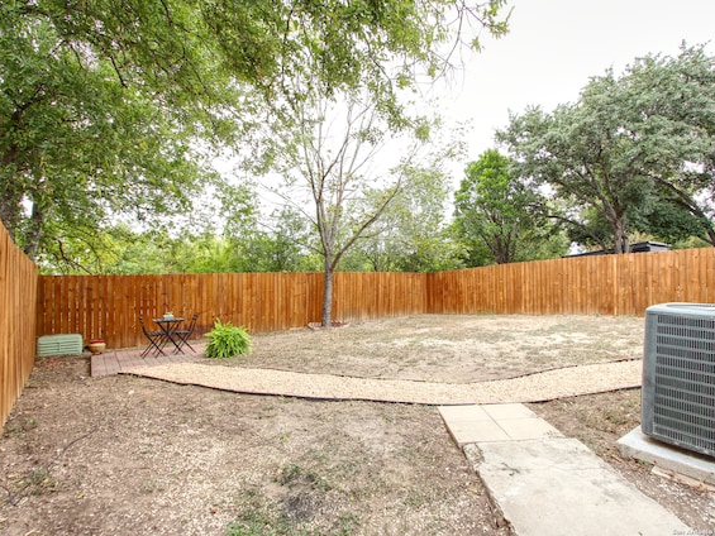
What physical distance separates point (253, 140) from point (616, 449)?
7.11 meters

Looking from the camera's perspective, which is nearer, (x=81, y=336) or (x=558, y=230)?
(x=81, y=336)

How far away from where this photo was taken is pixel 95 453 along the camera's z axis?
8.04ft

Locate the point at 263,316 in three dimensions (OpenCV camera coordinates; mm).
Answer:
(-2299, 1210, 9363)

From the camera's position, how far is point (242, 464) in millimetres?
2286

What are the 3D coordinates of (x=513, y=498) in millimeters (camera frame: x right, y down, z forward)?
(746, 1102, 1744)

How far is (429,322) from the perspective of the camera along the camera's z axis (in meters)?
10.1

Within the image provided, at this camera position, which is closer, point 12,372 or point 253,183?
point 12,372

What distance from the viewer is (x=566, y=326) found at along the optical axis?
7.34 metres

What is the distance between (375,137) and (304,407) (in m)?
7.82

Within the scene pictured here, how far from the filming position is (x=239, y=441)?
2.61 metres

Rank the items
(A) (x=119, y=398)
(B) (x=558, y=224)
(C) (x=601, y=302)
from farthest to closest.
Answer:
(B) (x=558, y=224) > (C) (x=601, y=302) > (A) (x=119, y=398)

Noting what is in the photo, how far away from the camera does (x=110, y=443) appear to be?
8.56 ft

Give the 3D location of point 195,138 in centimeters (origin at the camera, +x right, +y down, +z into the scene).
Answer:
(-277, -223, 656)

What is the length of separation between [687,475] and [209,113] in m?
5.11

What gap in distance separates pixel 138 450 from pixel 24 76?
12.6 feet

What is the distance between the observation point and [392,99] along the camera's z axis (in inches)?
137

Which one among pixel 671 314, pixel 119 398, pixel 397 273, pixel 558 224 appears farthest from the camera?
pixel 558 224

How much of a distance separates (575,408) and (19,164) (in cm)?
668

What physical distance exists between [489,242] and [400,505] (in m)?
17.7

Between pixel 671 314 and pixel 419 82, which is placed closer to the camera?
pixel 671 314

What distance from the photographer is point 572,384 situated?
3.65 meters

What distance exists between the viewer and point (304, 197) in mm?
10316
